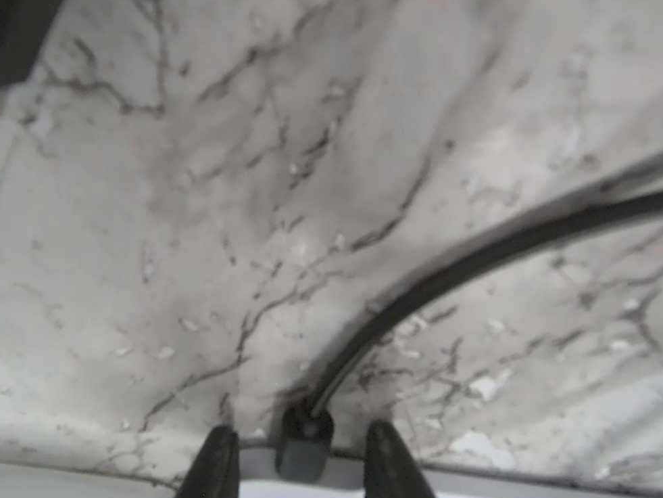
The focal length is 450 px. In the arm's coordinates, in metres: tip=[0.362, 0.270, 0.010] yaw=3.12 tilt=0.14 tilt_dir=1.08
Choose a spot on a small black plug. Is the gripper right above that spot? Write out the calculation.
Small black plug: at (303, 450)
Going straight down, the gripper lands at: (292, 455)
Gap right in the image ≈ 0.002 m
Gap up in the image ≈ 0.005 m
Image right, in the arm's axes = (cos(yaw), sin(yaw)) = (cos(3.12), sin(3.12)) = (-1.000, 0.022)
Image up, in the arm's axes = (-sin(yaw), cos(yaw)) = (-0.022, -1.000)
Move = gap right × image right + gap up × image up = 0.002 × (-1.000, 0.022) + 0.005 × (-0.022, -1.000) = (-0.002, -0.005) m
New position = tip + move = (0.362, 0.270) + (-0.002, -0.005) = (0.360, 0.265) m
Length of the move = √((-0.002)² + (-0.005)²) = 0.005 m
Lined up (within 0.02 m)? 0.005 < 0.02, so yes
